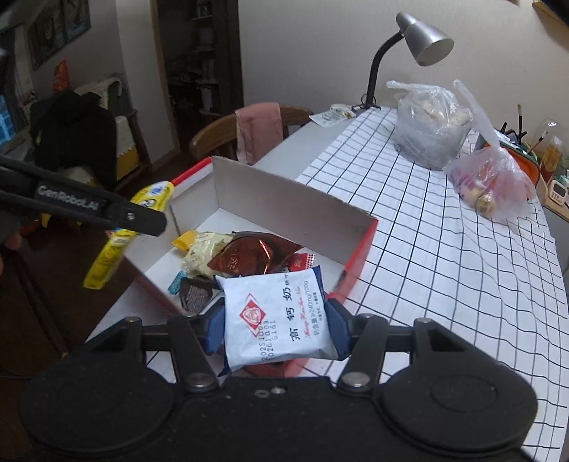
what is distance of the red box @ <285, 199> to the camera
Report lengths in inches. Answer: 14.8
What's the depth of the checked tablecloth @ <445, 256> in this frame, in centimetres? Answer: 39.7
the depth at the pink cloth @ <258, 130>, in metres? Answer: 0.799
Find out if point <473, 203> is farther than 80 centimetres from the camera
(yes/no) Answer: no
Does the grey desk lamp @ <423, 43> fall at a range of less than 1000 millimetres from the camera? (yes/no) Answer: yes
